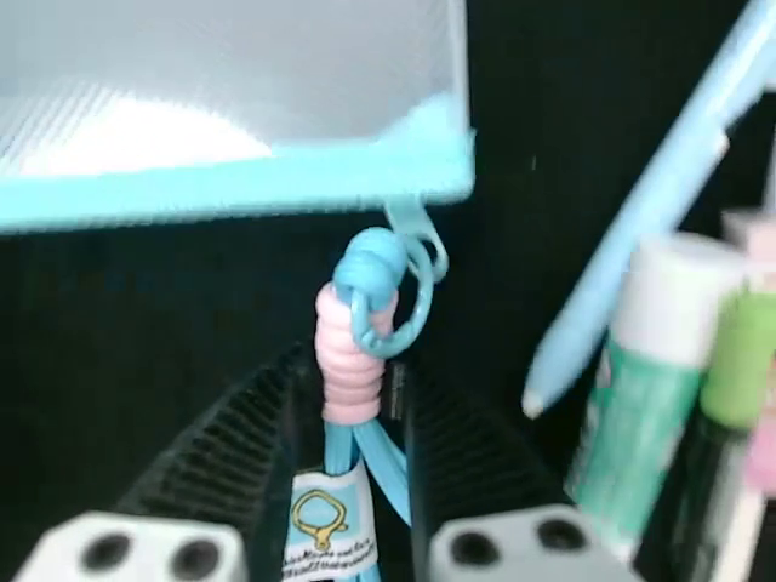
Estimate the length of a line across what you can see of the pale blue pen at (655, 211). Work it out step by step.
Real size ≈ 1.2 cm
Endpoints: (628, 194), (676, 224)
Size in pixels = √((676 - 628)² + (224 - 194)²) = 57 px
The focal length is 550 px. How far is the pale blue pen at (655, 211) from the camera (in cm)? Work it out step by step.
Distance from the camera = focal length × real size / size in pixels = 550 × 1.2 / 57 = 11.6 cm
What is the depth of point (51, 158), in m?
0.13
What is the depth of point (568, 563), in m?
0.07
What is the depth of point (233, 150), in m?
0.12
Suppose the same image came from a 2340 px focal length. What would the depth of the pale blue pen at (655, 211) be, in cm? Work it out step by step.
Distance from the camera = focal length × real size / size in pixels = 2340 × 1.2 / 57 = 49.3 cm
